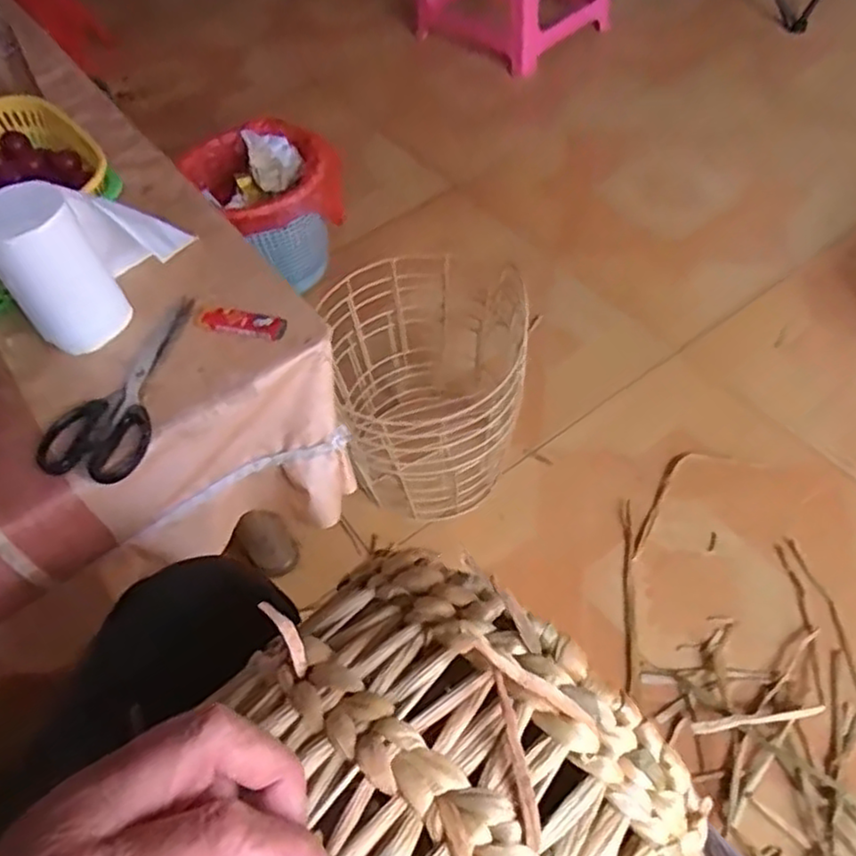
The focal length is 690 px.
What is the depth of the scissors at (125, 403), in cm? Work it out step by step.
Edge pixels: (35, 456), (194, 306)
Physical size parallel to the image plane ~ 18.5 cm
Apparent size = sqrt((194 - 35)**2 + (456 - 306)**2) = 219 px
Distance = focal length * physical size / apparent size = 690 * 18.5 / 219 = 58.3 cm
